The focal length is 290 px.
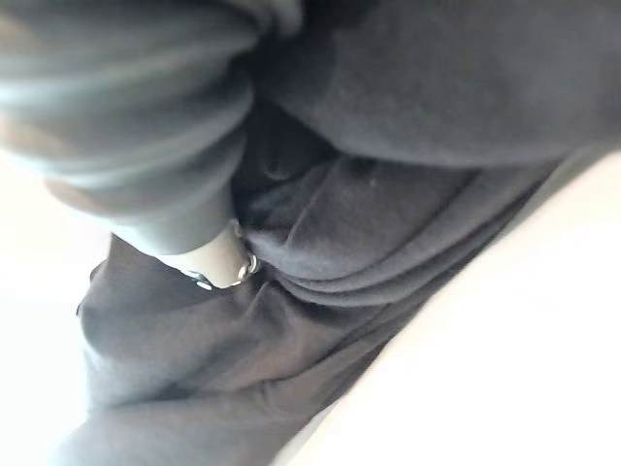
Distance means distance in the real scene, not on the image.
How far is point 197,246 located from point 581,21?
140mm

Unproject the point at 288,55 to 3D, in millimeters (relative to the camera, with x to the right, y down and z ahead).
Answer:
(-4, -48, 74)

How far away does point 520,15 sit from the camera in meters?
0.086

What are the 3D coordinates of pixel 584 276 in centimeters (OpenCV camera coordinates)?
(8.4, 0.9, 8.7)

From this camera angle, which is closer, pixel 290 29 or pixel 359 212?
pixel 290 29

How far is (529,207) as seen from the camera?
0.335 ft

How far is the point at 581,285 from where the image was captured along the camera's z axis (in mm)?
86

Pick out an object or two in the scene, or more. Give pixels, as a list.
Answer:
- black folds [388,252]

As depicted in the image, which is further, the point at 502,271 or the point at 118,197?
the point at 502,271

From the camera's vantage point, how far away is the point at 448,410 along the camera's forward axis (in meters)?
0.146

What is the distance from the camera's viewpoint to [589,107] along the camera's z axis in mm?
93

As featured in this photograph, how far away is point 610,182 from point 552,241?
47 millimetres

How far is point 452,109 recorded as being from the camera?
0.073 metres

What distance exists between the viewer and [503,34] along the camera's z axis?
0.079 meters

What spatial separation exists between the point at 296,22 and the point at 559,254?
0.333 feet

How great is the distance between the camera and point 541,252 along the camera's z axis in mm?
96

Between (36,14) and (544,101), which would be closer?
(36,14)

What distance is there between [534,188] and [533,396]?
0.304 ft
